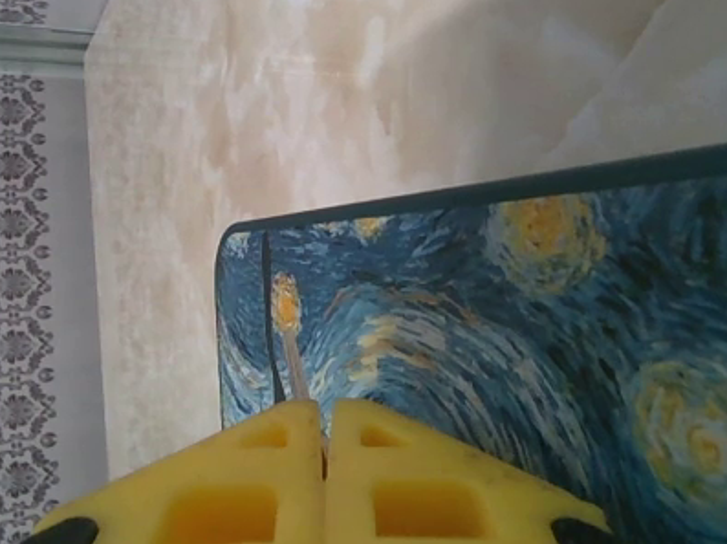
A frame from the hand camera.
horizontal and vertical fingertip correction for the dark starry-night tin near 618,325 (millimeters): right 30, up 25
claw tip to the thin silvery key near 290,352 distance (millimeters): 40
